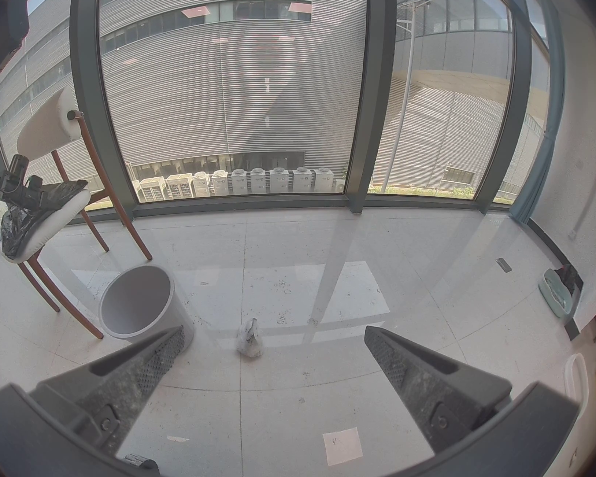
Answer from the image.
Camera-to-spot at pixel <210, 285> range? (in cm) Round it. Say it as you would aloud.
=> Sixty-eight centimetres
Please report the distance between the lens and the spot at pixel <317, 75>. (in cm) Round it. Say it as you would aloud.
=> Seventy-two centimetres
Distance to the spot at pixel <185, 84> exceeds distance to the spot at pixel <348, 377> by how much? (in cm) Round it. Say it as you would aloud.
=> Fourteen centimetres
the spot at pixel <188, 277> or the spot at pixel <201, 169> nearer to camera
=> The spot at pixel <188, 277>
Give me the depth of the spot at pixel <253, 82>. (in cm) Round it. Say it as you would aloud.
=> Sixty-nine centimetres
